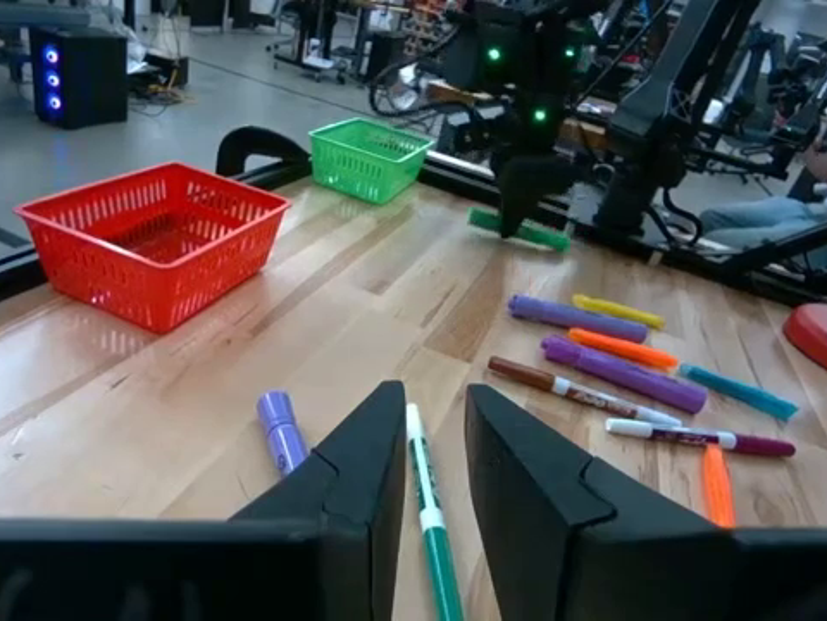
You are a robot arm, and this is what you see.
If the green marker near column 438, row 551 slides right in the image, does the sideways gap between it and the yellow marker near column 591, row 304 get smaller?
Yes

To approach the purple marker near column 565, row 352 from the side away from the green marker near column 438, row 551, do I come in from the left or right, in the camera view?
Right

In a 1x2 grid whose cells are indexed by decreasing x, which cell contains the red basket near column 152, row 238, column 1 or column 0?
Column 1

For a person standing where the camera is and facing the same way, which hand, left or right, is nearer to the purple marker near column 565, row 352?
Right

